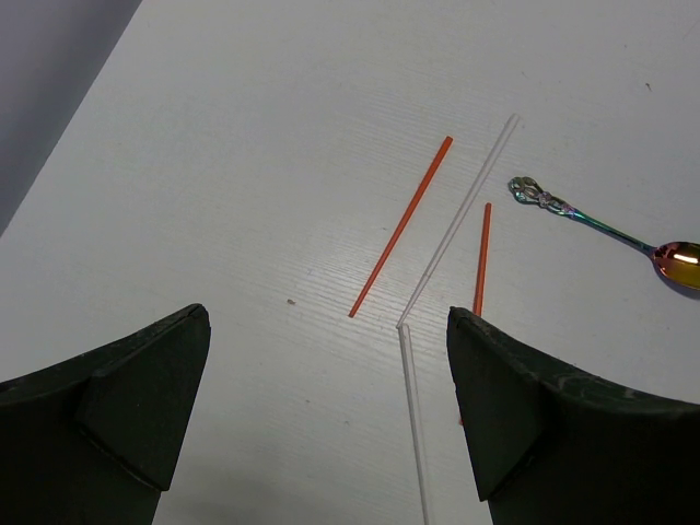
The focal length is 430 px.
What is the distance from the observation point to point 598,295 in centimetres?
36.2

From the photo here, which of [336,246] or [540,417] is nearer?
[540,417]

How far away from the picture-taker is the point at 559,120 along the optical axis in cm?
40.6

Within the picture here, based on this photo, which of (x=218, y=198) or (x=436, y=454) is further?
(x=218, y=198)

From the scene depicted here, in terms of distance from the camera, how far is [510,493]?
0.302ft

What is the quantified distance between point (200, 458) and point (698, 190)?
49.0cm

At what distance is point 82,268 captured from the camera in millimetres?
356

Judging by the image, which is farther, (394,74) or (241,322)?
(394,74)

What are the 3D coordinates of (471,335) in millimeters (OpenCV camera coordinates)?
(36, 19, 120)

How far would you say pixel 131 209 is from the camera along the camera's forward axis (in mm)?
371

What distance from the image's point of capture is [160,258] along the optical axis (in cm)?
36.0

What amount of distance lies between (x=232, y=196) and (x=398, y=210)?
0.146m

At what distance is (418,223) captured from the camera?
37.4cm

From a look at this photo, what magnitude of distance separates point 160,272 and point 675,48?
1.788 feet

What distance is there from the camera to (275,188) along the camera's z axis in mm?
379

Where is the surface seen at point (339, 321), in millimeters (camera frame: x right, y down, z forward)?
(-2, 44, 350)

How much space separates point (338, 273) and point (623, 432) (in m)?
0.309
